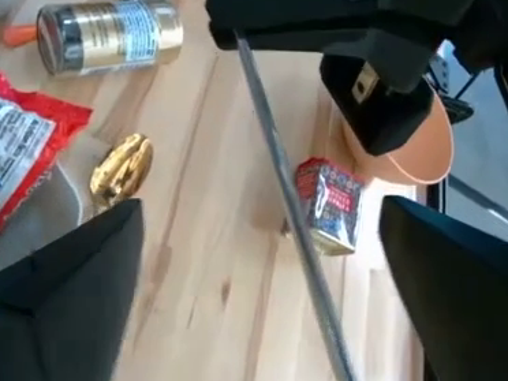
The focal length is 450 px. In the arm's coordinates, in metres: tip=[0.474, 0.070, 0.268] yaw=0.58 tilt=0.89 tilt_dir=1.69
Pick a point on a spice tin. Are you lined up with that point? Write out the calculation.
Spice tin: pixel (109, 33)
Spot straight below the gripper: (64, 300)
Offset right in the picture ≈ -0.007 m (measured parallel to the ground, though from here the point appears right of the landing spot)
Offset up in the picture ≈ 0.198 m
Picture right, in the arm's axes = (cos(yaw), sin(yaw)) = (cos(0.58), sin(0.58)) = (0.836, 0.548)
Picture up, in the arm's axes = (-sin(yaw), cos(yaw)) = (-0.548, 0.836)
Move = offset right × picture right + offset up × picture up = -0.007 × (0.836, 0.548) + 0.198 × (-0.548, 0.836) = (-0.114, 0.162) m
New position = tip + move = (0.474, 0.070) + (-0.114, 0.162) = (0.360, 0.232) m
Distance to move = √((-0.114)² + 0.162²) = 0.198 m
Lined up (within 0.02 m)? 0.198 ≥ 0.02, so no
